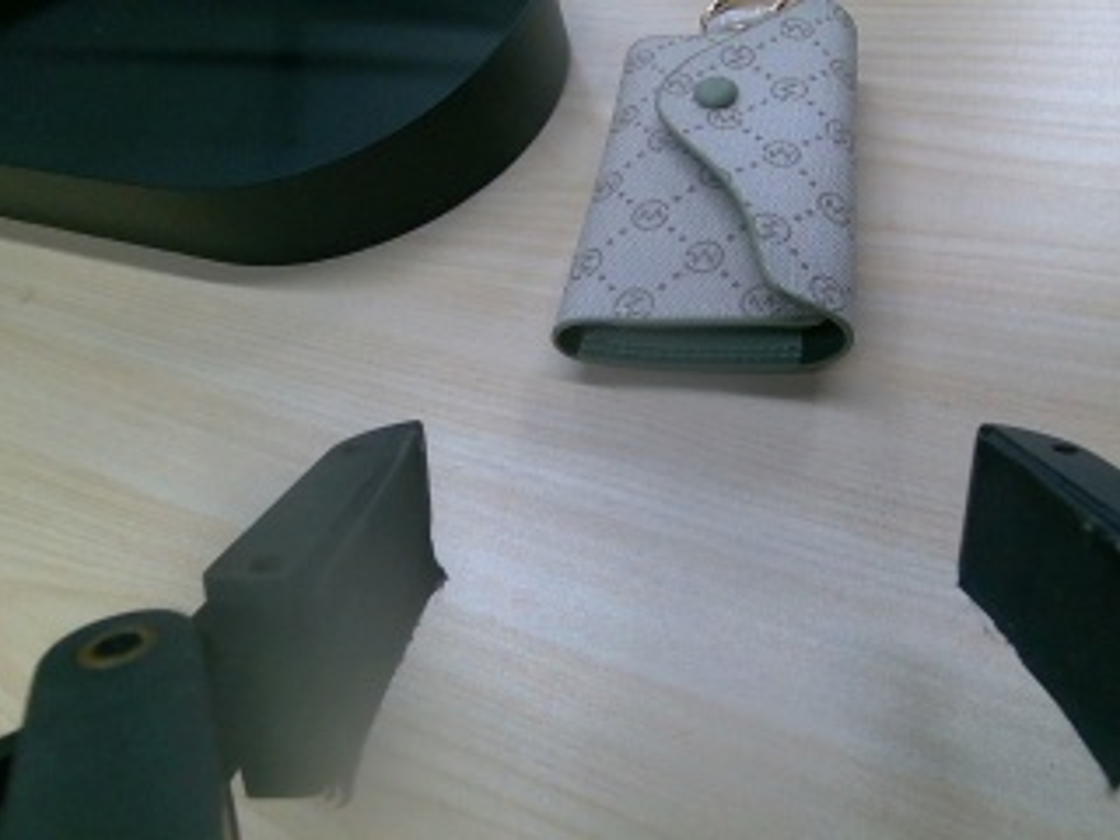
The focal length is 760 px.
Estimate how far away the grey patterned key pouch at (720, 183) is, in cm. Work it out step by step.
True size ≈ 6.0 cm
Edges: (595, 182), (851, 186)
Size in pixels = √((851 − 595)² + (186 − 182)²) = 256 px
Distance = focal length × true size / size in pixels = 760 × 6.0 / 256 = 17.8 cm
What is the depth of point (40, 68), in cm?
30.6
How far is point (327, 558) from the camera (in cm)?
7.0
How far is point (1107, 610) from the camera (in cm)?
6.9
